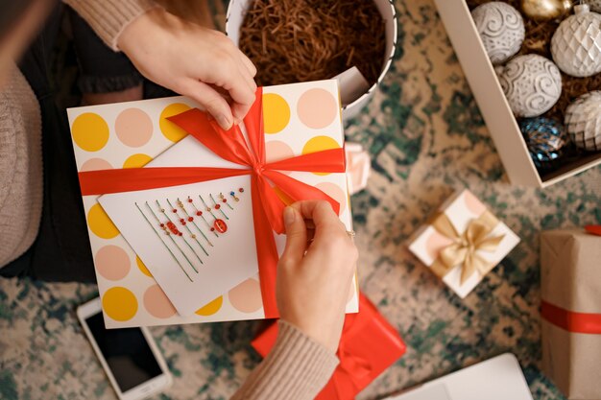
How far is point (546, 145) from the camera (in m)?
0.803
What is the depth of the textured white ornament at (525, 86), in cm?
78.7
